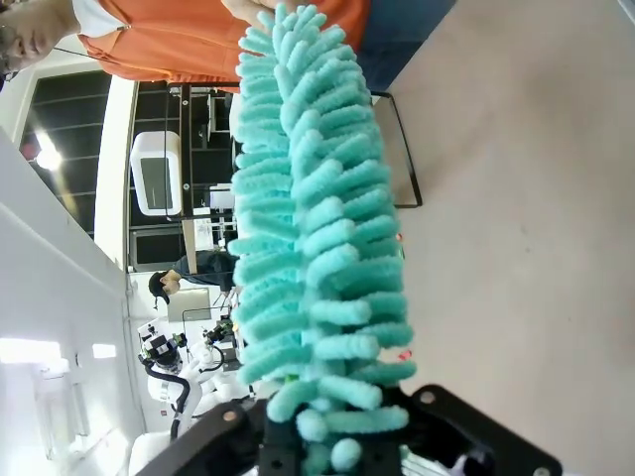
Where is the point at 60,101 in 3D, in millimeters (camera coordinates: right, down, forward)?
(-4482, -2489, 4703)

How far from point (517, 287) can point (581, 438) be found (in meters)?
0.192

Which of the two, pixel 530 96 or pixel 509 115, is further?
pixel 509 115

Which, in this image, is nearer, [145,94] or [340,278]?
[340,278]

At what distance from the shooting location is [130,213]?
5.362 meters

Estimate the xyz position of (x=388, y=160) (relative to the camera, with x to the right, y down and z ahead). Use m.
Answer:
(0.123, -0.148, 0.604)

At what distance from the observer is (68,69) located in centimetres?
456.6

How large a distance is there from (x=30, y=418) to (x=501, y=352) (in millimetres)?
2955

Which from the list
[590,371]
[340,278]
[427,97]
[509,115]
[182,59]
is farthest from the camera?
[182,59]

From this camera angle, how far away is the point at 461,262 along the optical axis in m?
0.453

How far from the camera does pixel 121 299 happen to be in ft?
16.054

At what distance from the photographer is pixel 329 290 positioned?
0.378ft

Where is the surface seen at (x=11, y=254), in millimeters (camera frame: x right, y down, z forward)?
(-2198, 68, 1886)

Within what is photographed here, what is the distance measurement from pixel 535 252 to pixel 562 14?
0.259 m

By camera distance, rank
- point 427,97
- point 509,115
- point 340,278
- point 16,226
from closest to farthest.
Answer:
1. point 340,278
2. point 509,115
3. point 427,97
4. point 16,226

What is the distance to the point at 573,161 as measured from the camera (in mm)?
278

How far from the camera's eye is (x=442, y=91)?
17.74 inches

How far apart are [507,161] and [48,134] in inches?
261.11

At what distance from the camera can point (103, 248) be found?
4.918 meters

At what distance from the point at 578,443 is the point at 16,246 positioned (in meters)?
3.030

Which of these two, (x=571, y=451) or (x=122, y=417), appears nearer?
(x=571, y=451)

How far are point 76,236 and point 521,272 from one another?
3.982 meters

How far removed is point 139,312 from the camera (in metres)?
5.254
